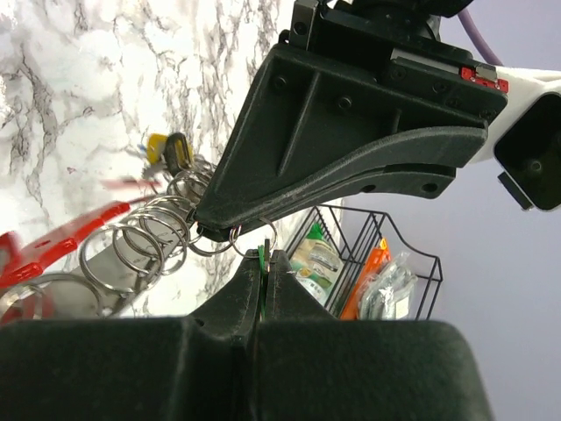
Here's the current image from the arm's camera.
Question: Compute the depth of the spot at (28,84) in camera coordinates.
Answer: roughly 33.9 centimeters

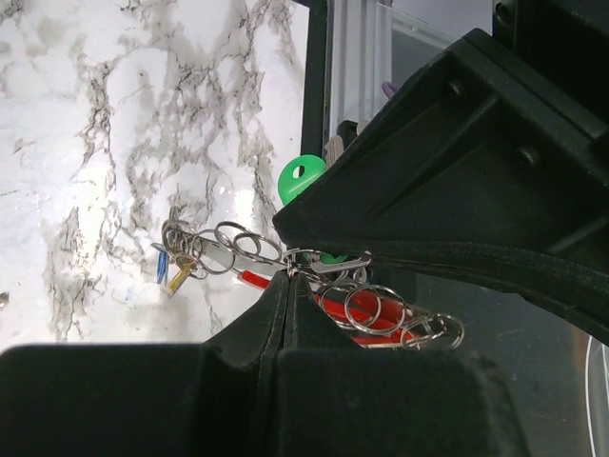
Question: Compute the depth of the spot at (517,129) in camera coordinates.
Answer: roughly 9.4 centimeters

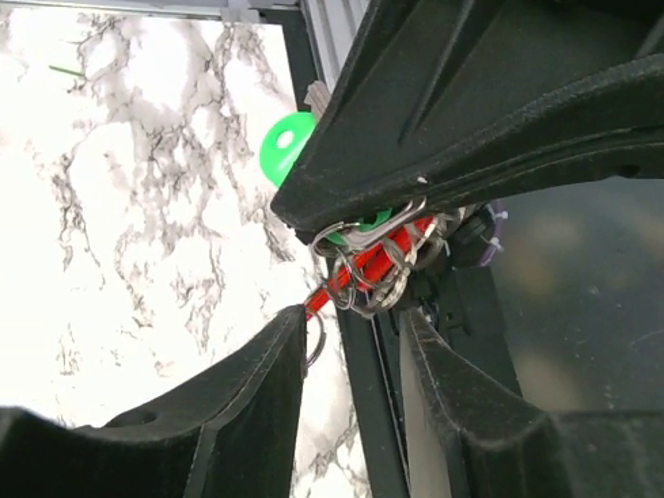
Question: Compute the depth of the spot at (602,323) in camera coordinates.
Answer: roughly 52.9 centimeters

